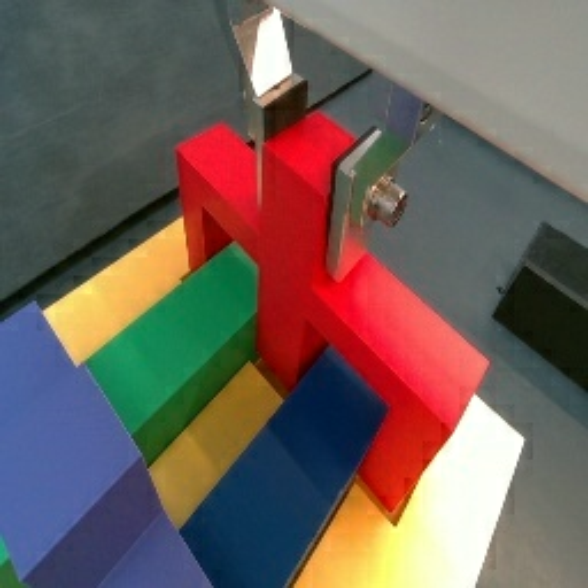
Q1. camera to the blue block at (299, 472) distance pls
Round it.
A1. 14 centimetres.

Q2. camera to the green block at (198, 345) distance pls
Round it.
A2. 17 centimetres.

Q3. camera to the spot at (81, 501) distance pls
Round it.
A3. 9 centimetres.

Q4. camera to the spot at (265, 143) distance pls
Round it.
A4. 12 centimetres.

